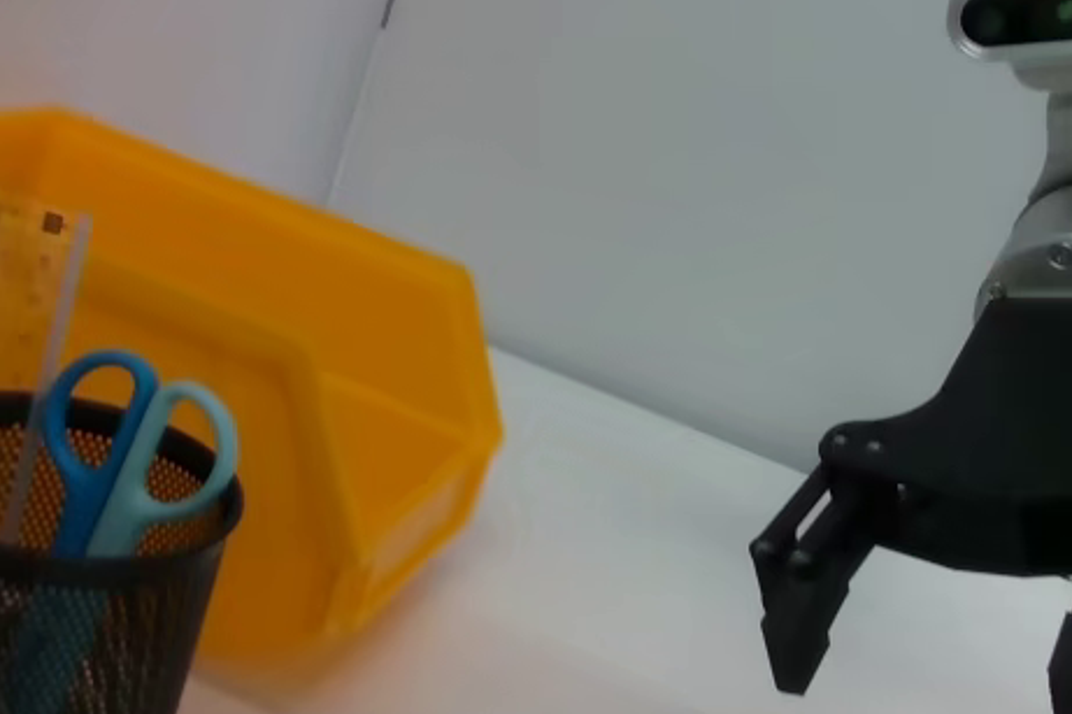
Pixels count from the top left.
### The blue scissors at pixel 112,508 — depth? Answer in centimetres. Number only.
35.1

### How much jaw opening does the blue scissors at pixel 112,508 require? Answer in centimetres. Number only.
4.9

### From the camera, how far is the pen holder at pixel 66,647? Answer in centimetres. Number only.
31.0

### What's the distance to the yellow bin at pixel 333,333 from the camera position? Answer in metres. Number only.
0.547

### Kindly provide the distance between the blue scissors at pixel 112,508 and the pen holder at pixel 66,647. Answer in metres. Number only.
0.048

